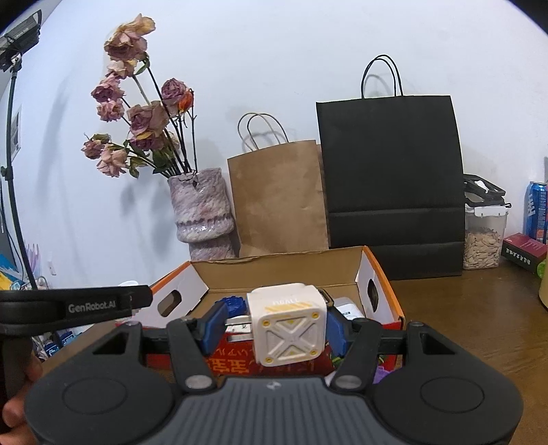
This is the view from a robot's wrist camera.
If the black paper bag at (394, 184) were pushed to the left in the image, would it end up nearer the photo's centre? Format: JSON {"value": "yes"}
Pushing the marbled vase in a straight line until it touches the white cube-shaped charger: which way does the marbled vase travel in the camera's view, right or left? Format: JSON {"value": "right"}
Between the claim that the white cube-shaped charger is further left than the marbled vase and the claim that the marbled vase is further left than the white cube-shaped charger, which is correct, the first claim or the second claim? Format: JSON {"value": "the second claim"}
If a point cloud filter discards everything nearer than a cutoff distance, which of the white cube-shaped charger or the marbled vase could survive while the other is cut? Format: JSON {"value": "the marbled vase"}
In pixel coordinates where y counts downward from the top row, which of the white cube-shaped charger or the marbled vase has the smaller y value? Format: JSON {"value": "the marbled vase"}
